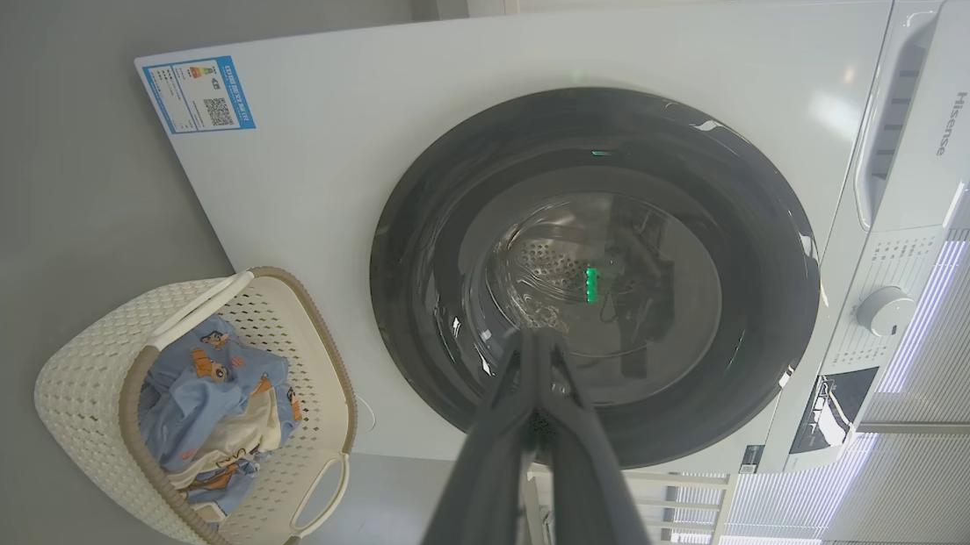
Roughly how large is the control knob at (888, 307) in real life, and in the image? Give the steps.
Physical size ≈ 5.3 cm
Edges: (870, 332), (902, 289)
Apparent size = sqrt((902 - 870)^2 + (332 - 289)^2) = 54 px
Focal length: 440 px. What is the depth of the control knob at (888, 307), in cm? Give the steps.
Depth = focal length * physical size / apparent size = 440 * 5.3 / 54 = 43.2 cm
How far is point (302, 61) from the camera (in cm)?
36.9
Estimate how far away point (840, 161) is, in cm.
35.9
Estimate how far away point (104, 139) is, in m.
0.383
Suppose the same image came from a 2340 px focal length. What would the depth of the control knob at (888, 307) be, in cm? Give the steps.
Depth = focal length * physical size / apparent size = 2340 * 5.3 / 54 = 229.7 cm
